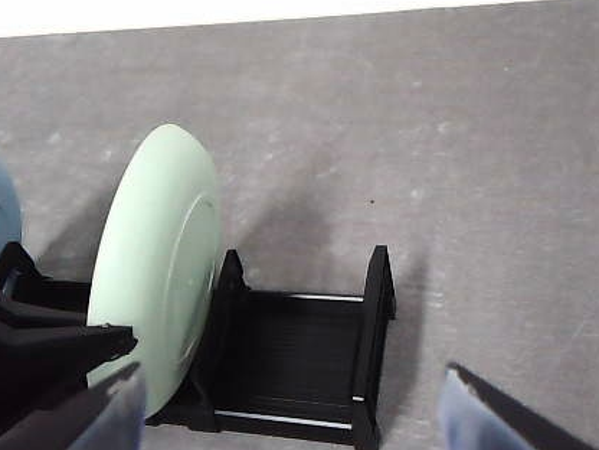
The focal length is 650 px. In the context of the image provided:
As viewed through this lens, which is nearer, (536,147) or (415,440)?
(415,440)

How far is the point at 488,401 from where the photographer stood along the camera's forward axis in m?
0.108

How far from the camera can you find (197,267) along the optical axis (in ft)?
1.359

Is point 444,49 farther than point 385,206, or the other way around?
point 444,49

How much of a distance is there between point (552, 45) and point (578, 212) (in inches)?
8.65

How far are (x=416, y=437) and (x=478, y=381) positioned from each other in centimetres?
34.1

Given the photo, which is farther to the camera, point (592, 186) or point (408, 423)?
point (592, 186)

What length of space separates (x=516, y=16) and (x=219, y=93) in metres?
0.329

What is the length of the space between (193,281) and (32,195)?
34.4 cm

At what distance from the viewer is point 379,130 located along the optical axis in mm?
637

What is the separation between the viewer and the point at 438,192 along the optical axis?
572mm

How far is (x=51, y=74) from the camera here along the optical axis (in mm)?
815

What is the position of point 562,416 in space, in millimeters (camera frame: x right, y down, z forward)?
(173, 126, 426)

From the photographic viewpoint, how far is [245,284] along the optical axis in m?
0.549

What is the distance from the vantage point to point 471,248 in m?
0.526

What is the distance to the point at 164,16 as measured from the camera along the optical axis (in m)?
0.832

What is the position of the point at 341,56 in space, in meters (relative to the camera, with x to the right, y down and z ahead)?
(0.047, -0.184, 0.723)
